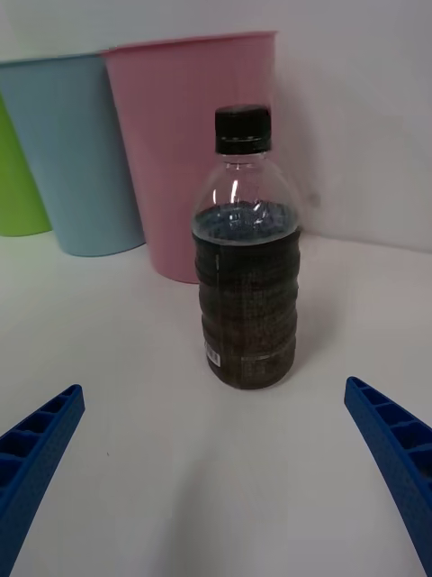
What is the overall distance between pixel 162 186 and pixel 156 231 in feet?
0.175

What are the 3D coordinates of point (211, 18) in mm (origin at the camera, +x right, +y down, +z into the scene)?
(-1, -305, 391)

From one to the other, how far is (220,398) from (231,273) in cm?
10.0

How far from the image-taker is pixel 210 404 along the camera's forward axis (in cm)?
25.0

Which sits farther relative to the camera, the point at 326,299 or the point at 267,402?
the point at 326,299

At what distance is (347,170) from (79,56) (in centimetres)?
30.5

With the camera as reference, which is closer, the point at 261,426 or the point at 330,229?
the point at 261,426

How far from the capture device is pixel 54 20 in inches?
19.09

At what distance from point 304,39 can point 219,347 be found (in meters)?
0.331

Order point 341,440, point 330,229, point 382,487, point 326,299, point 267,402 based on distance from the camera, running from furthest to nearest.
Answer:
1. point 330,229
2. point 326,299
3. point 267,402
4. point 341,440
5. point 382,487

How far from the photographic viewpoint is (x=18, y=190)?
1.646 ft

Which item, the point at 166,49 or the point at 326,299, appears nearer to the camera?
the point at 166,49

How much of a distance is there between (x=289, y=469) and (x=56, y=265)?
0.373 meters

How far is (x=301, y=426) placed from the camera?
229mm

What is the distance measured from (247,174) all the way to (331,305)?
0.184 m

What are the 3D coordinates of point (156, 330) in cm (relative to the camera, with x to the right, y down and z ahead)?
(-5.1, 3.6, 32.4)

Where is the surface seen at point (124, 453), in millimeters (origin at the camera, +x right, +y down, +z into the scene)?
(-56, 103, 223)

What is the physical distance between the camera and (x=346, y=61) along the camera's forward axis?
1.152 ft

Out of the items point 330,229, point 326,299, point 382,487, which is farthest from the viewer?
point 330,229

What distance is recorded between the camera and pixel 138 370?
0.285 meters

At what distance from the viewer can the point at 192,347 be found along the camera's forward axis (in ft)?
0.989

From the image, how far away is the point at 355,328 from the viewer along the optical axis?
30.4 cm

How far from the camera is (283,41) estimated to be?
14.53 inches
